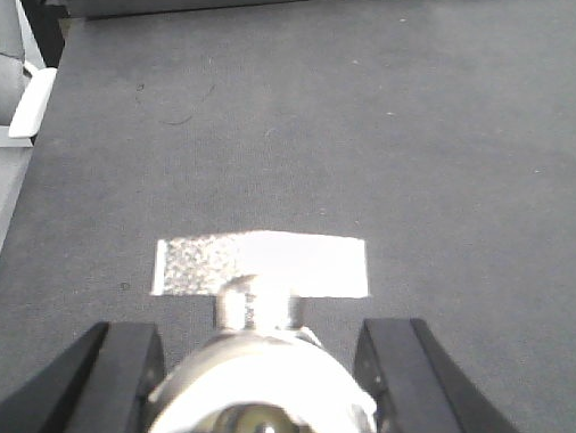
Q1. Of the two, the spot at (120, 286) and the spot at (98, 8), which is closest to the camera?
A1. The spot at (120, 286)

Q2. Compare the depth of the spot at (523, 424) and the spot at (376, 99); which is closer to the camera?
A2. The spot at (523, 424)

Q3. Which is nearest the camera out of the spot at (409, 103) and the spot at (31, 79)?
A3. The spot at (409, 103)

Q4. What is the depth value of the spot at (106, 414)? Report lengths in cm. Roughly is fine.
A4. 9 cm

